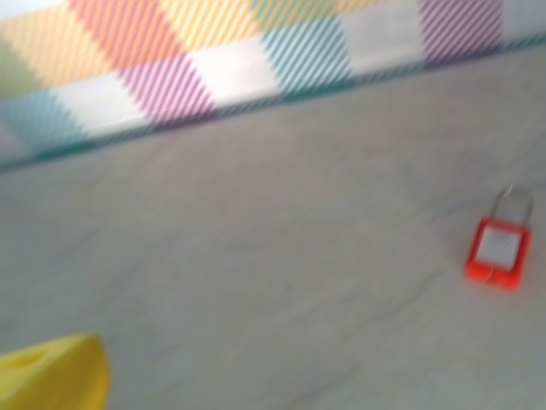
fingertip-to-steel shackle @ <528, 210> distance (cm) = 33
